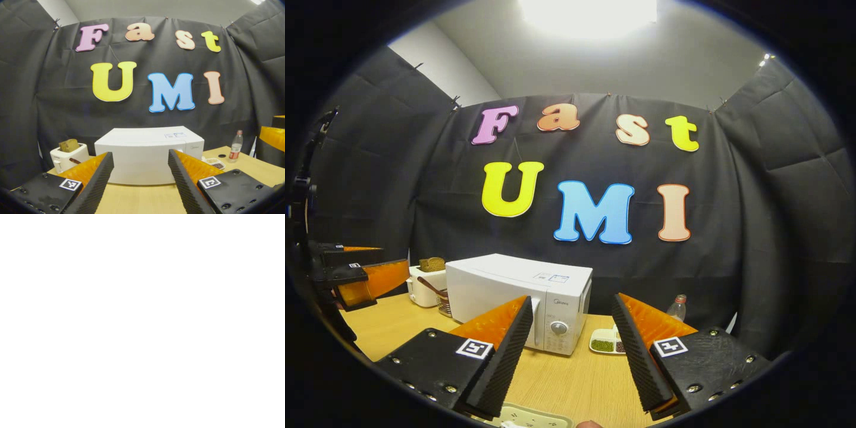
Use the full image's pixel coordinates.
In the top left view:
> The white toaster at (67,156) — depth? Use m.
About 0.458m.
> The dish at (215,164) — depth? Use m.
About 0.565m.
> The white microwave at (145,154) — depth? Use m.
About 0.436m.
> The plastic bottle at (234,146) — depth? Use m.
About 0.518m.
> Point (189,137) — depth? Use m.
About 0.483m.
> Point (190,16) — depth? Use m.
About 1.778m.
